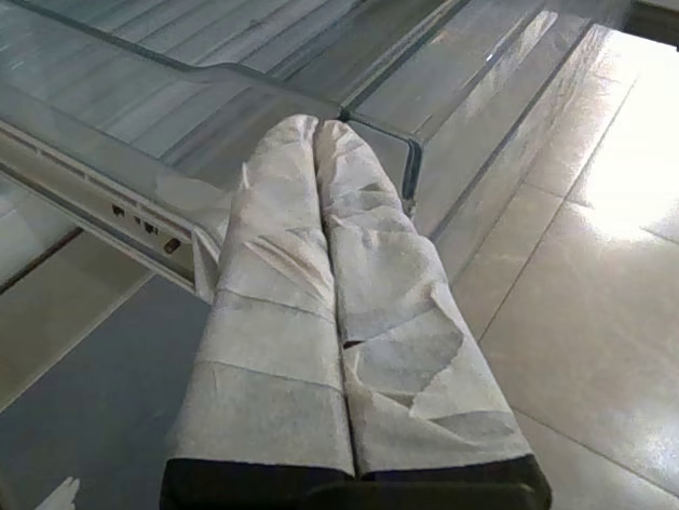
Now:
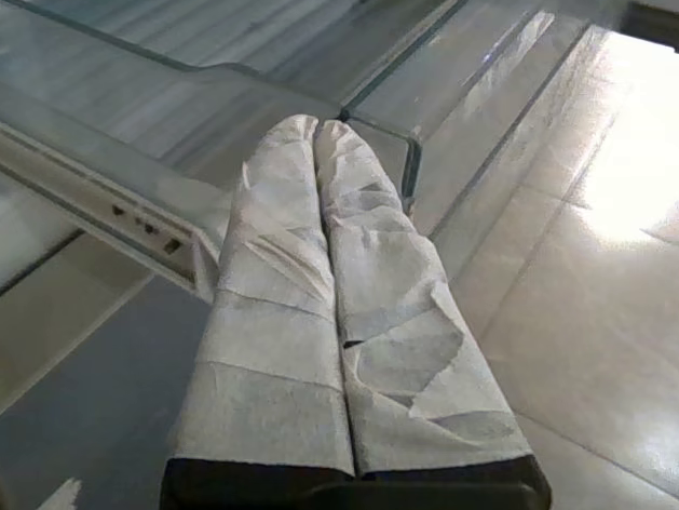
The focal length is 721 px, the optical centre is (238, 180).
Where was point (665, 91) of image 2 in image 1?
[667, 89]
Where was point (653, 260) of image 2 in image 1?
[654, 259]
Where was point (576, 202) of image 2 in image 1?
[578, 201]
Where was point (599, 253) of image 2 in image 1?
[600, 251]
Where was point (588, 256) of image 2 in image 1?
[590, 255]
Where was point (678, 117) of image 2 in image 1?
out of view
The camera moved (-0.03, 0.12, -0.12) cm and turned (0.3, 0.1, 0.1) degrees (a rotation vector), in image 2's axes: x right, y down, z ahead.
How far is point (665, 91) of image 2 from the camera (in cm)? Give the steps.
Match in image 1: (667, 89)
Lens distortion: small
With the camera's turn undone = (667, 89) rotated by (-0.3, -0.1, -0.1) degrees = (665, 92)
Parallax in y = 92 - 91 = 1 px, too small to triangulate
Depth by eye: about 170.1 cm
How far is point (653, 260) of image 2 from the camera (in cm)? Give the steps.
Match in image 1: (654, 259)
Lens distortion: small
With the camera's turn undone = (654, 259) rotated by (-0.3, -0.1, -0.1) degrees = (653, 262)
Parallax in y = 262 - 260 = 2 px, too small to triangulate
Depth by eye: about 137.1 cm
